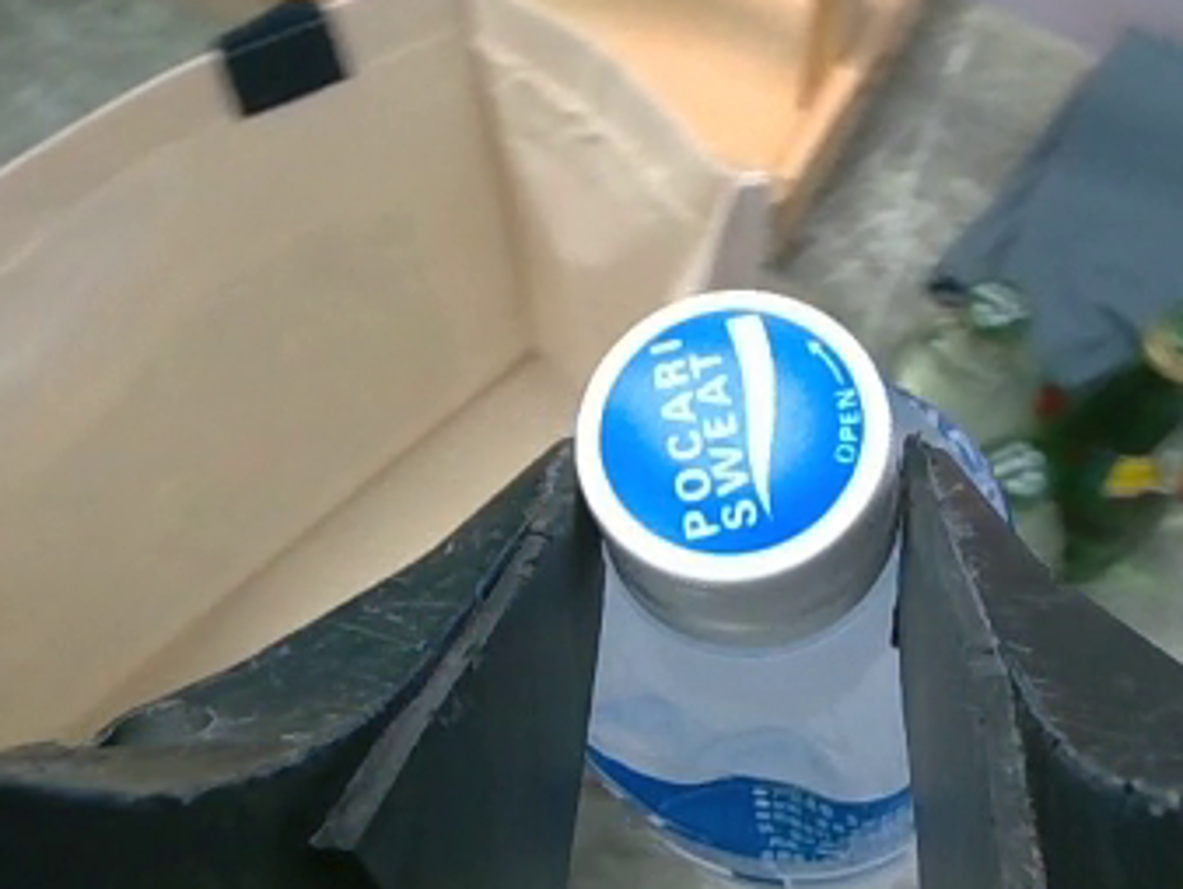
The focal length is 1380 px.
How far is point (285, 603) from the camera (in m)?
0.59
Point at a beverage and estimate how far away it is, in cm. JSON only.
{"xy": [1125, 442], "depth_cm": 53.1}
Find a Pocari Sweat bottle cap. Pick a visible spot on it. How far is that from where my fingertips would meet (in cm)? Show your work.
Where the fingertips would meet: pixel (746, 474), depth ≈ 14.9 cm
Pocari Sweat bottle cap: pixel (736, 432), depth ≈ 12.7 cm
Ahead = object depth − fingertip depth = 12.7 − 14.9 = -2.2 cm
Right of the fingertips ≈ 0.0 cm
Down from the fingertips ≈ -0.7 cm
Total distance = √(ahead² + right² + down²) = √((-2.2)² + 0.0² + (-0.7)²) = 2.3 cm
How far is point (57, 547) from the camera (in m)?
0.49
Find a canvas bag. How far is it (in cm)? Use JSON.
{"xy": [215, 355], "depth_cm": 50.8}
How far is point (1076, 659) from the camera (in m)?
0.09
